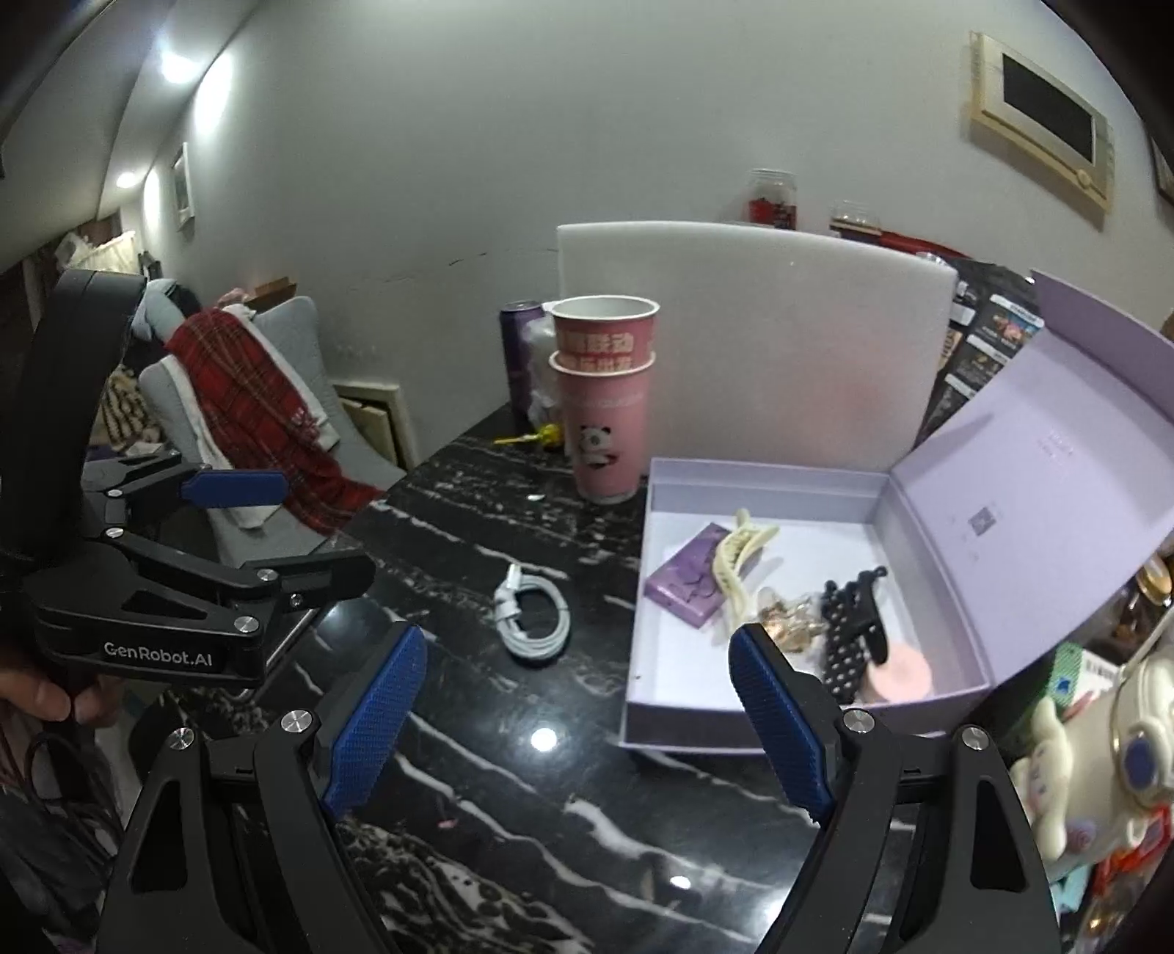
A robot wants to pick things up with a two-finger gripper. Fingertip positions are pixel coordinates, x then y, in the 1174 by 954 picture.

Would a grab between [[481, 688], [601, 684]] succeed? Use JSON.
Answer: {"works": false, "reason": "misses"}

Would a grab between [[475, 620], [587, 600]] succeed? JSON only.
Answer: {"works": true}

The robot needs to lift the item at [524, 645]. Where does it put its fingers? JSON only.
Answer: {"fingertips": [[484, 625], [579, 602]]}

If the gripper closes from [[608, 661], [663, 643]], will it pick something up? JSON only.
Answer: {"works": true}

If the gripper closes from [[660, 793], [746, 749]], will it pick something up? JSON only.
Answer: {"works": false, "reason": "slips"}

